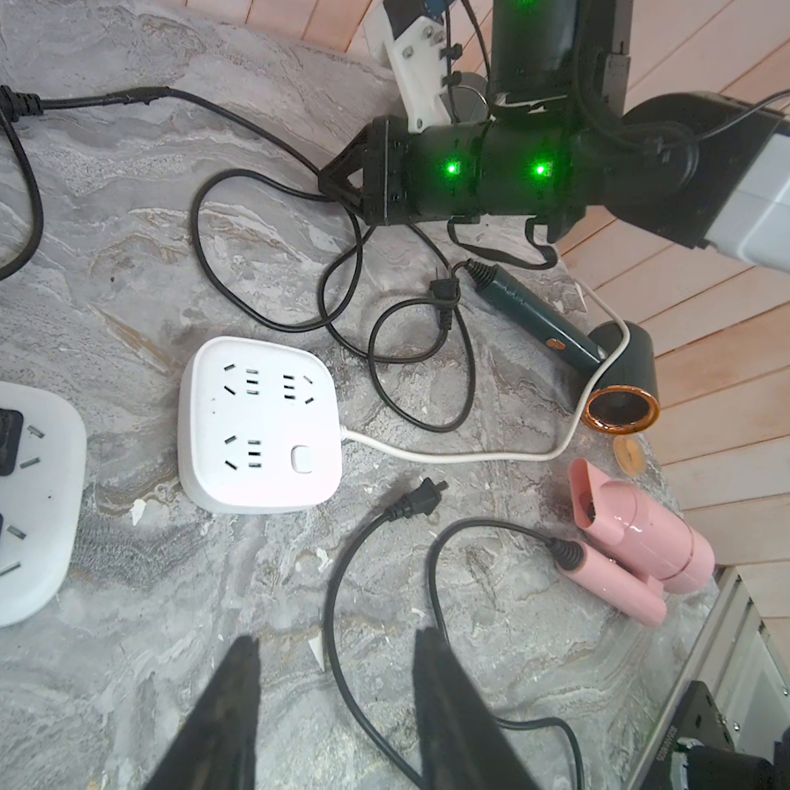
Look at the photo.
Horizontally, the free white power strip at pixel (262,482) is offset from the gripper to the left.
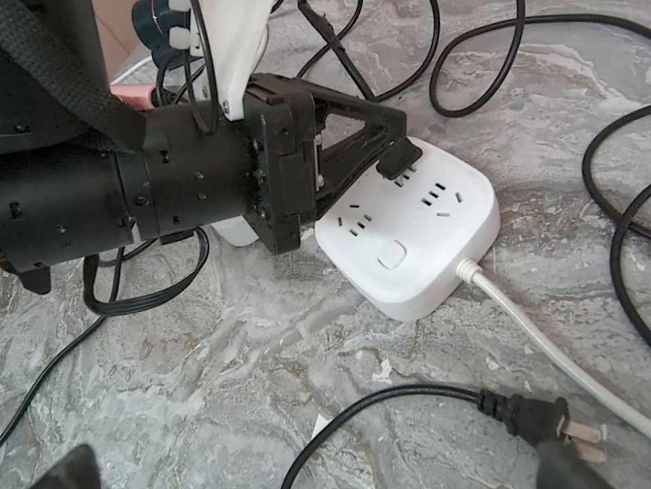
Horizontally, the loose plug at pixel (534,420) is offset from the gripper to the right.
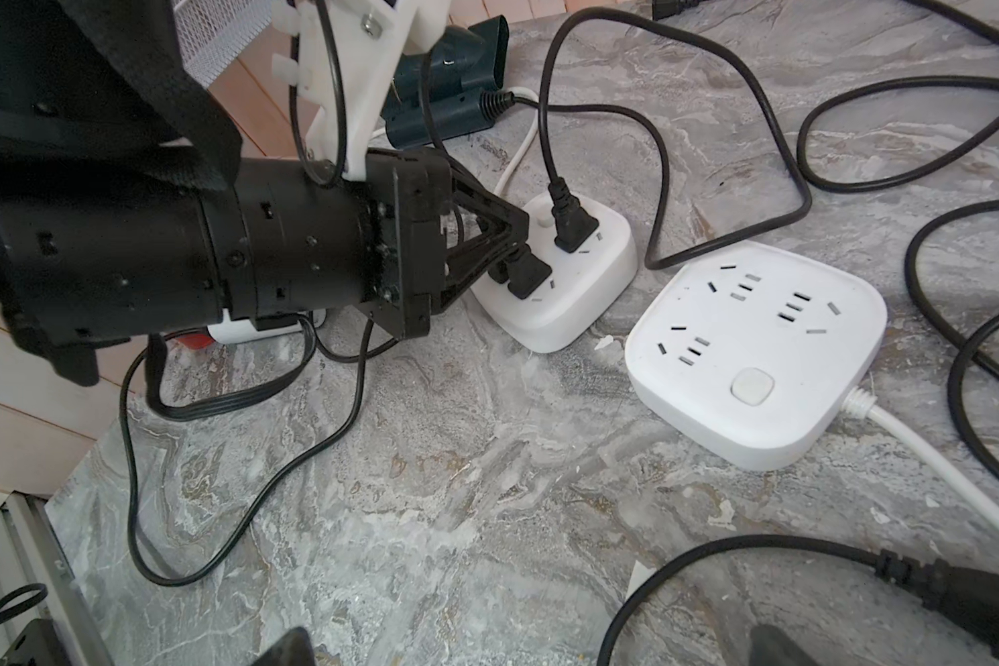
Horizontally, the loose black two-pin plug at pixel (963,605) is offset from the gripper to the right.
